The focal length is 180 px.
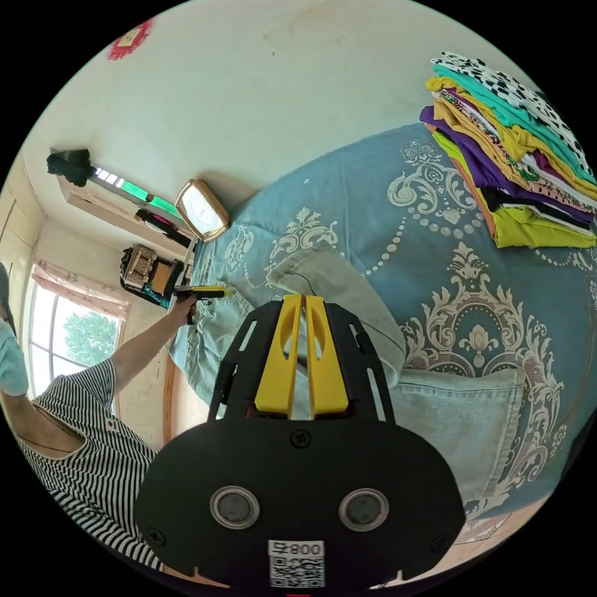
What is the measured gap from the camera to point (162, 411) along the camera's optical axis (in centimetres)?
236.6

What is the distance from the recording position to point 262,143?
1.869ft

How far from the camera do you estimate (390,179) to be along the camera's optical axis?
1.191 feet

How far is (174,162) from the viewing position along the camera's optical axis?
64.8 centimetres

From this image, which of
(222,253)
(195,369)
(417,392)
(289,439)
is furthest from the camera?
(222,253)

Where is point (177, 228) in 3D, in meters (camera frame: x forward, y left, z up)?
(1.131, 0.933, 0.539)

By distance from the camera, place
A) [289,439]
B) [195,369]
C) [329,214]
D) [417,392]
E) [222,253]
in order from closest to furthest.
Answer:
[289,439], [417,392], [329,214], [195,369], [222,253]

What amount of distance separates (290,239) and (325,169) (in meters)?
0.302

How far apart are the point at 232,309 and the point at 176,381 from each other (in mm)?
3009

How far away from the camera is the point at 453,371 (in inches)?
7.76

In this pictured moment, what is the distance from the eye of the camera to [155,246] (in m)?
1.719

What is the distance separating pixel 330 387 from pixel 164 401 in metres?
3.955

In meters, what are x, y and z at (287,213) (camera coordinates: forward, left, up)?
(0.602, 0.042, 0.308)

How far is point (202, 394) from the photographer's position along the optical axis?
1.962ft

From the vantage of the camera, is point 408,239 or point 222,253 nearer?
point 408,239

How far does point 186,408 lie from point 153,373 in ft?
3.500

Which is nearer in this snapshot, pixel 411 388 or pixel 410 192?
pixel 411 388

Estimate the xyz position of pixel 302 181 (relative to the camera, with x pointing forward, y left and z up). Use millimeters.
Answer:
(599, -15, 449)

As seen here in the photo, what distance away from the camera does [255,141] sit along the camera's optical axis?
56.3 cm

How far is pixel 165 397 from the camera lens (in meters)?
2.477

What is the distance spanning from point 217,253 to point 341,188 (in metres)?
0.769

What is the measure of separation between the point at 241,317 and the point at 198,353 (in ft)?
1.143

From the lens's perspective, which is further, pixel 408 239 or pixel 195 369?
pixel 195 369
